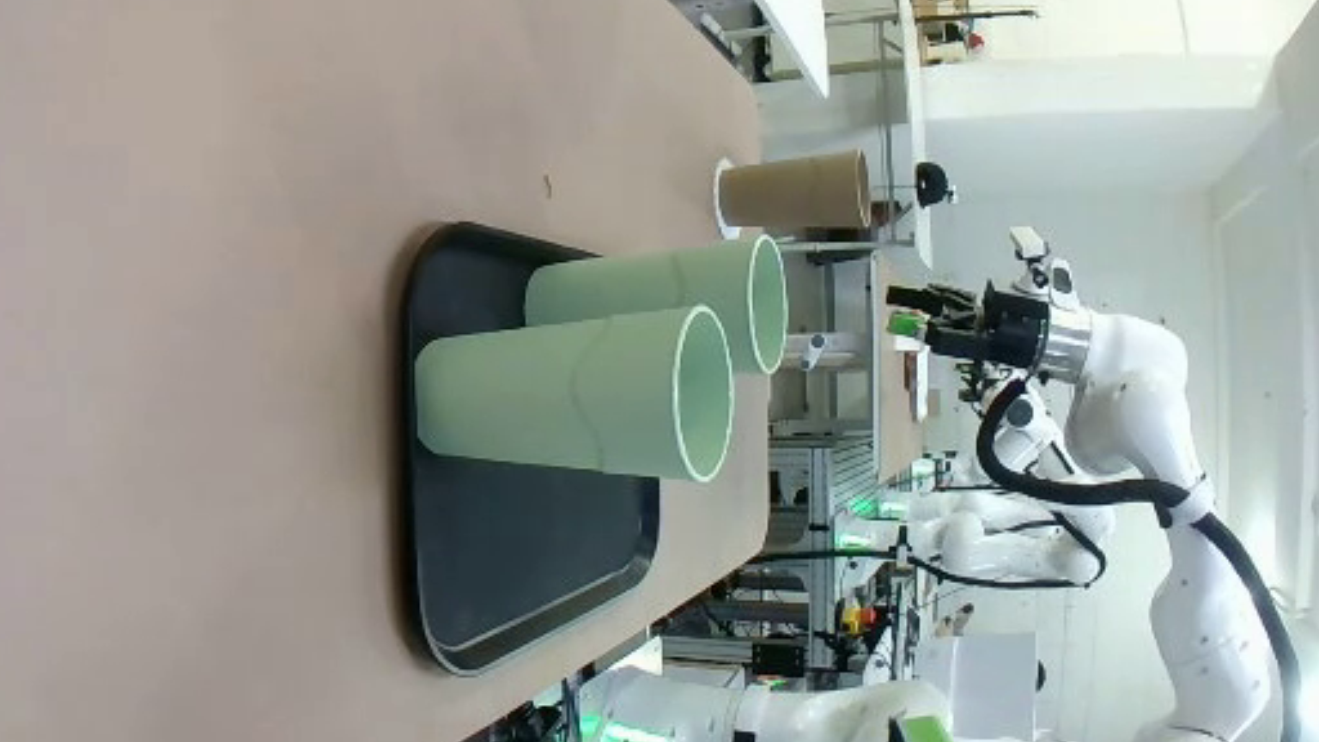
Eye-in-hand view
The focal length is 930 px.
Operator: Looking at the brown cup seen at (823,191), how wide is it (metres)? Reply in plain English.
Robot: Just about 0.076 m.
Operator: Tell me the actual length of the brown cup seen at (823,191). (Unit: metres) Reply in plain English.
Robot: 0.162 m end to end.
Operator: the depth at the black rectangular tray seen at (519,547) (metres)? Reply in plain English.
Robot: Roughly 0.613 m.
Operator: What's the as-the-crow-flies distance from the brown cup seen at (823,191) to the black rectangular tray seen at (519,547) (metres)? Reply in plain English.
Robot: Close to 0.543 m.
